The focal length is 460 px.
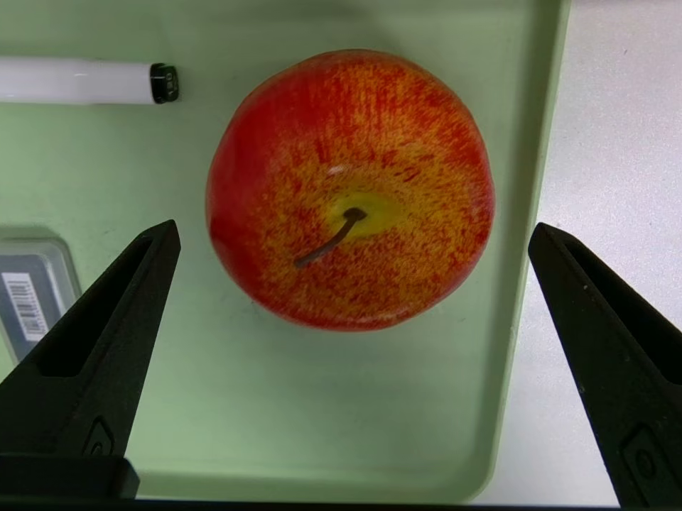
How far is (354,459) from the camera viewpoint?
9.32 inches

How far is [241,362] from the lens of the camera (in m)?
0.214

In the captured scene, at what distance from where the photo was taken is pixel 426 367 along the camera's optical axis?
0.693 ft

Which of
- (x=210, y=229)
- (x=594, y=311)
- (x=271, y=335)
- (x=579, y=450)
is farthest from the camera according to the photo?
(x=579, y=450)

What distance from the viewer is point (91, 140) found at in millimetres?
173

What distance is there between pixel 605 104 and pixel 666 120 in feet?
0.073

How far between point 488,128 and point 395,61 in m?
0.071

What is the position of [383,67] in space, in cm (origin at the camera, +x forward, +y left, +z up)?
(10.4, -0.9, 4.2)

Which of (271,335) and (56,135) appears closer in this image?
(56,135)

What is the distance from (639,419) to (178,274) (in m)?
0.170

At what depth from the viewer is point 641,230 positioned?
0.182m

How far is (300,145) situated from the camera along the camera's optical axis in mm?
103

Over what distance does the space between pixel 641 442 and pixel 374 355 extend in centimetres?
13.6

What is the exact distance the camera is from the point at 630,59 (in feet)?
0.520

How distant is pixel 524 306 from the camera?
0.198 meters

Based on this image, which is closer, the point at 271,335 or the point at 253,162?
the point at 253,162

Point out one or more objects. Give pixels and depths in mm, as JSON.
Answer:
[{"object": "red-and-yellow apple", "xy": [349, 188], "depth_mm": 108}]

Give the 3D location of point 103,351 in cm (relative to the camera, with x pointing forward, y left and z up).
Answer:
(7.5, 4.0, -1.6)
